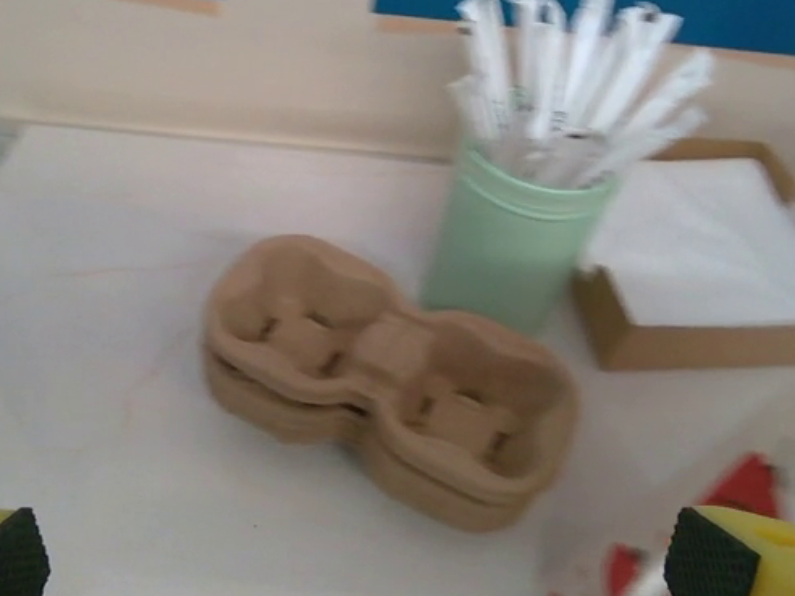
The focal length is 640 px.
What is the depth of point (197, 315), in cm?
47.7
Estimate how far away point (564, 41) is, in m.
0.40
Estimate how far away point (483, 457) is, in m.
0.36
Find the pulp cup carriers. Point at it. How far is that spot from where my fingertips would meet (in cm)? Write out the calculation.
Where the fingertips would meet: at (352, 540), depth ~ 9.4 cm
Pulp cup carriers: at (390, 386), depth ~ 34.8 cm
Ahead = object depth - fingertip depth = 34.8 - 9.4 = 25.4 cm
Right of the fingertips ~ 2.5 cm
Down from the fingertips ~ 1.0 cm
Distance = sqrt(ahead**2 + right**2 + down**2) = sqrt(25.4**2 + 2.5**2 + 1.0**2) = 25.5 cm
